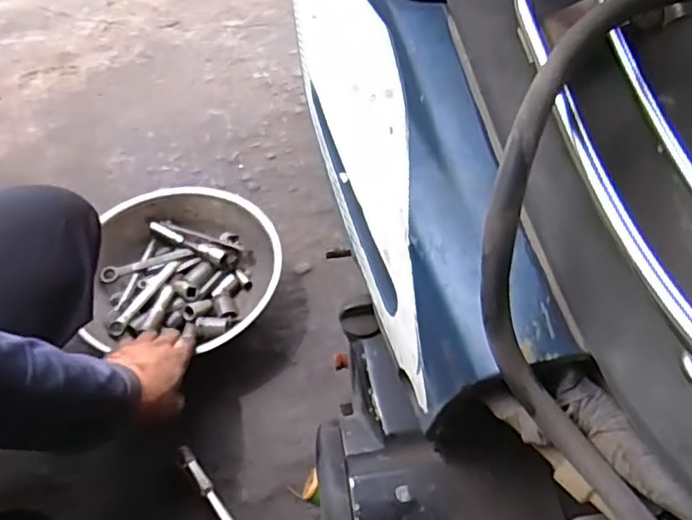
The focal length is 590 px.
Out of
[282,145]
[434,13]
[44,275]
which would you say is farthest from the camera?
[282,145]

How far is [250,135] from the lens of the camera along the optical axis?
1028 millimetres

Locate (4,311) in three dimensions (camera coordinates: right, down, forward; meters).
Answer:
(-0.284, 0.043, 0.487)

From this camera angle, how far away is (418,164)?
0.911 feet

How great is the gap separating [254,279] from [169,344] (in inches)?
8.44

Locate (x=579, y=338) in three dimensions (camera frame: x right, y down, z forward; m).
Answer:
(0.089, 0.030, 0.224)

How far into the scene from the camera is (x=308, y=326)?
0.77 m

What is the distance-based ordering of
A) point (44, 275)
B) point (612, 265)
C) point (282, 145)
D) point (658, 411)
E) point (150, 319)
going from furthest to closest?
point (282, 145), point (150, 319), point (44, 275), point (612, 265), point (658, 411)

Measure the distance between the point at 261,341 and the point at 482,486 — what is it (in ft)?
1.64

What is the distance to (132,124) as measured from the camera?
1.04 meters

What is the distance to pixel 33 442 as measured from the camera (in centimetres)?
48.7

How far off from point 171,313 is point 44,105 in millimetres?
541

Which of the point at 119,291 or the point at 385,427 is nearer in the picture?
the point at 385,427

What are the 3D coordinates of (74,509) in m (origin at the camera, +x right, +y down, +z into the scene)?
(-0.293, 0.269, 0.632)

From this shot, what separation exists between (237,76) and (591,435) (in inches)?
41.98

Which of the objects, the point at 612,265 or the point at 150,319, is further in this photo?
the point at 150,319

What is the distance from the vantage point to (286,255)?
0.85 m

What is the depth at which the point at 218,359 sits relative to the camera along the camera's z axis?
748 millimetres

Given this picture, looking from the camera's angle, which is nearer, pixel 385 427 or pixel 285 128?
pixel 385 427

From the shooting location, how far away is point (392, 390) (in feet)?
1.12

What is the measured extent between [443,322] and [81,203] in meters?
0.49

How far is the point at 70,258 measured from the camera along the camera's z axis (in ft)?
1.69

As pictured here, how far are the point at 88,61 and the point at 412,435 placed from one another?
3.607 feet
